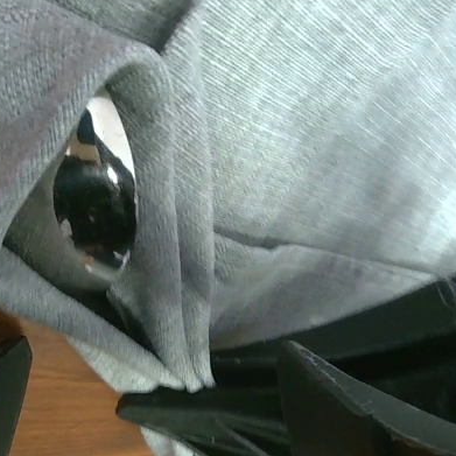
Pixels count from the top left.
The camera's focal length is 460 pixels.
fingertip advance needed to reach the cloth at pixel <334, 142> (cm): 6.7
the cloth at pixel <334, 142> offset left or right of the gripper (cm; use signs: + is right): 6.7
